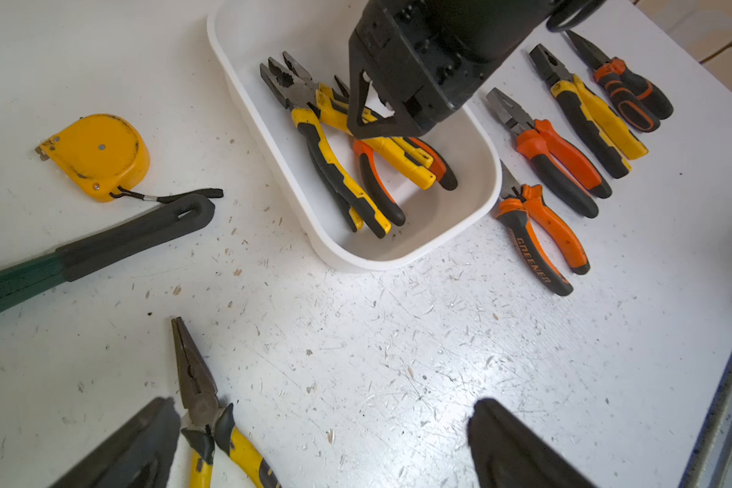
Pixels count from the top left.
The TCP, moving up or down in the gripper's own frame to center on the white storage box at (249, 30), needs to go 12 centimetres up.
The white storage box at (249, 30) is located 31 centimetres from the end effector's fingertips.
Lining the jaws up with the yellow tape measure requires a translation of 17 centimetres to the left and 4 centimetres up.
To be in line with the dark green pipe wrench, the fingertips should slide 20 centimetres to the left.
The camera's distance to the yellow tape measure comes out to 23 centimetres.
